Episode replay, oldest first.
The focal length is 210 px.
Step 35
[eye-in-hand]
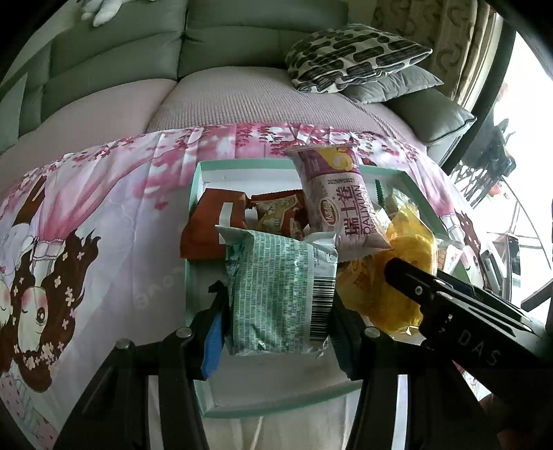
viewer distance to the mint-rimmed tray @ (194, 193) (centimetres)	18.9
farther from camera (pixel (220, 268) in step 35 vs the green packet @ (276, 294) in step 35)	pixel (220, 268) in step 35
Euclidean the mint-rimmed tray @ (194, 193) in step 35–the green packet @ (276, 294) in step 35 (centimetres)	14.0
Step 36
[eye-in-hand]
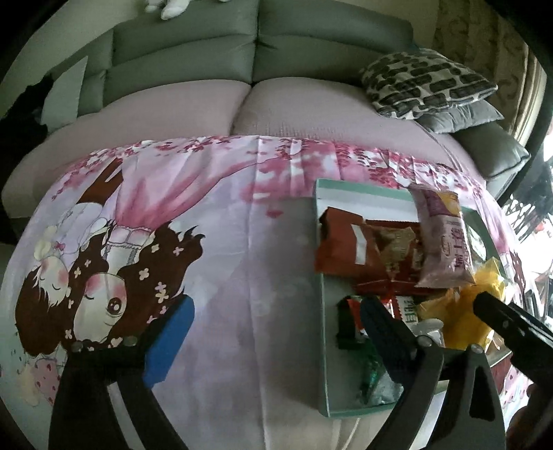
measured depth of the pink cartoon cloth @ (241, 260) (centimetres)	19.8
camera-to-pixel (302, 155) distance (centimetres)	30.4
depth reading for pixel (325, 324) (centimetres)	16.3
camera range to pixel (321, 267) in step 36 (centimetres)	16.4
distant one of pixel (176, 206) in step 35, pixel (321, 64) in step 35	pixel (321, 64) in step 35
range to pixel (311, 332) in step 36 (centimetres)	16.1
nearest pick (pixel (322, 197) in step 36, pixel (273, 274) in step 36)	pixel (273, 274) in step 36
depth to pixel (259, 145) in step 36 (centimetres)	31.7
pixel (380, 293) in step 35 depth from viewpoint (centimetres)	13.4
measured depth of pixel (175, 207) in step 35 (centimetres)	20.5
